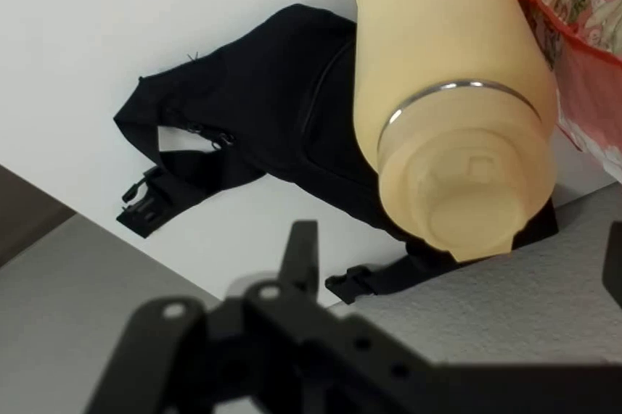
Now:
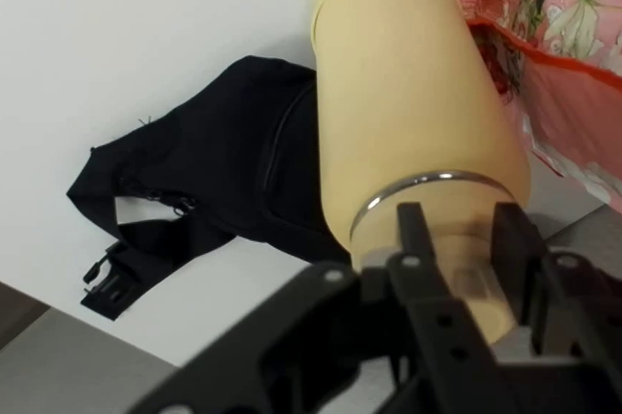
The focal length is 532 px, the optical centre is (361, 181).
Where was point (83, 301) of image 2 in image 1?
[119, 218]
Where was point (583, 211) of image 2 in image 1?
[597, 185]
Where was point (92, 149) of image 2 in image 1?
[140, 78]
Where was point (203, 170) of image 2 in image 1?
[244, 110]
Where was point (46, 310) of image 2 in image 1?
[73, 215]
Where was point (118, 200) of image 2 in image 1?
[161, 129]
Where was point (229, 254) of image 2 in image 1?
[258, 190]
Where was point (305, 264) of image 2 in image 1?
[331, 208]
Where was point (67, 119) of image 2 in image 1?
[119, 48]
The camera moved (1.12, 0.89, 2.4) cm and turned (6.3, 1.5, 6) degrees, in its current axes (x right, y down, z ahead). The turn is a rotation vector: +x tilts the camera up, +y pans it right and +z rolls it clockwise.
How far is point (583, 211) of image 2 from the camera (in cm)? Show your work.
In image 1: (597, 185)
Lens distortion: small
Corrected for the turn = (597, 185) rotated by (-6.3, -1.5, -6) degrees = (584, 219)
Shift in y = 219 − 211 = 8 px, too small to triangulate
Depth ≈ 51.8 cm
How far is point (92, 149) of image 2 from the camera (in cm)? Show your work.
In image 1: (140, 78)
Lens distortion: small
Corrected for the turn = (140, 78) rotated by (-6.3, -1.5, -6) degrees = (120, 161)
Shift in x = 120 − 92 = 28 px
Pixels from centre = 120 − 361 = -241 px
Depth = (focal length × move right − pixels from centre × move ahead) ÷ shift = (532 × 1.12 − (-241) × 2.4) ÷ 28 = (595.84 − (-578.4)) ÷ 28 = 1174.24 ÷ 28 = 41.9 cm
